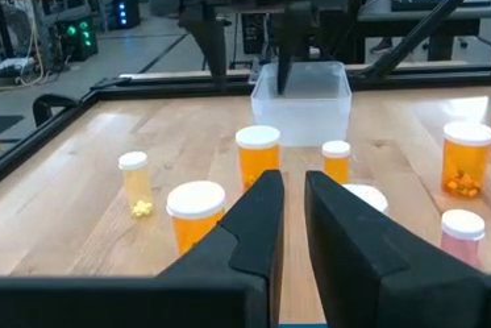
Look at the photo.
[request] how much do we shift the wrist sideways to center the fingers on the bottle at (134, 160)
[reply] 12.6 cm to the left
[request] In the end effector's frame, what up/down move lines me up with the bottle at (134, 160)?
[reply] 12.0 cm down
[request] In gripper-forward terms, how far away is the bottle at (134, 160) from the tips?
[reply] 27.1 cm
